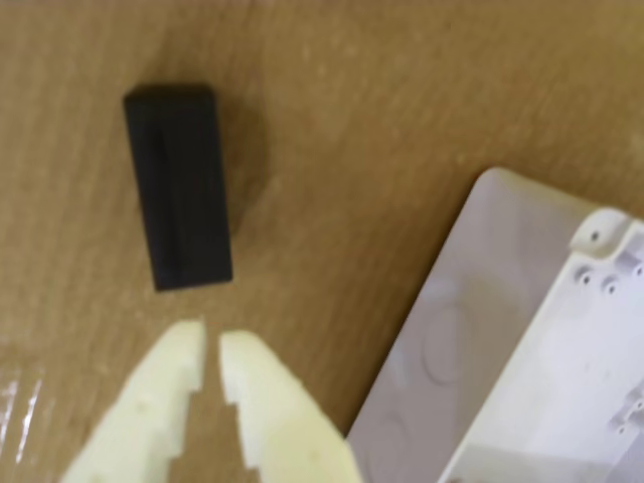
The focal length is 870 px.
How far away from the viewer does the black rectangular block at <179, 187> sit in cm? 12.9 cm.
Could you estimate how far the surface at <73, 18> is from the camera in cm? 12.7 cm.
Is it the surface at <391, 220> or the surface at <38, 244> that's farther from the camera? The surface at <391, 220>.
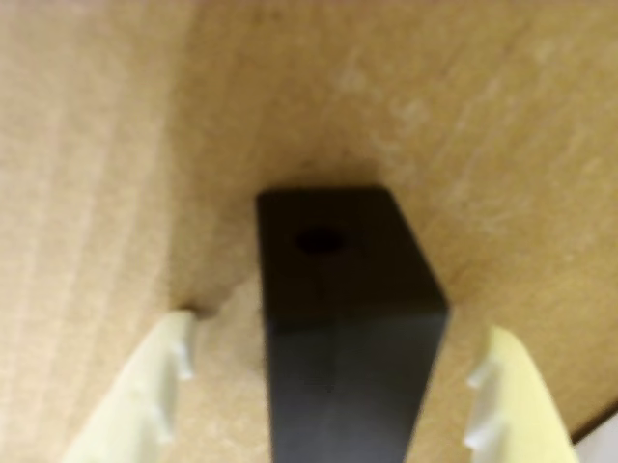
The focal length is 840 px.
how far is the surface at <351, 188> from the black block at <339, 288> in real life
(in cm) 1.9 cm.
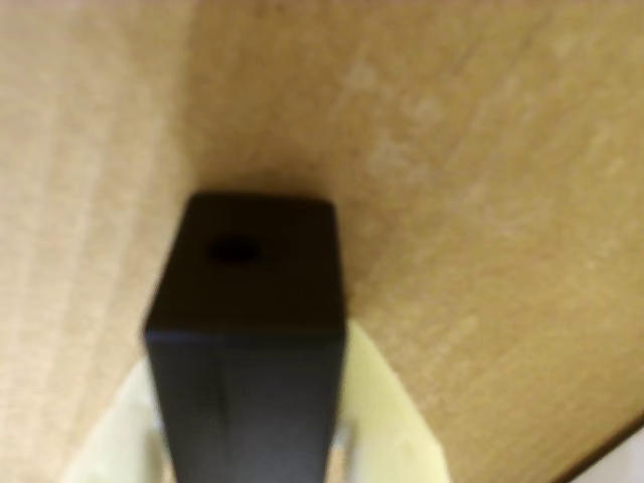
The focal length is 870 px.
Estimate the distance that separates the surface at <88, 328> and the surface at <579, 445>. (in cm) 8.8 cm.
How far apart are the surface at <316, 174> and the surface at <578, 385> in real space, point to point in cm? 6.5 cm.
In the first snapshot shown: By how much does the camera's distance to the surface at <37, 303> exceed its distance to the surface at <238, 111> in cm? 2.8 cm.
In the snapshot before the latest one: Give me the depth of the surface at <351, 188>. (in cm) 7.3 cm.
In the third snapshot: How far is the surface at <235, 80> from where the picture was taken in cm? 6.3 cm.
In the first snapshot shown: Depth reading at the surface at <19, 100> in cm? 13.5 cm.
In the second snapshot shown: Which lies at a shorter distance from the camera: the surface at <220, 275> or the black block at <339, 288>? The black block at <339, 288>.
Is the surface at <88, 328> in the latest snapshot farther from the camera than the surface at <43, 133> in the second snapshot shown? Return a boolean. True
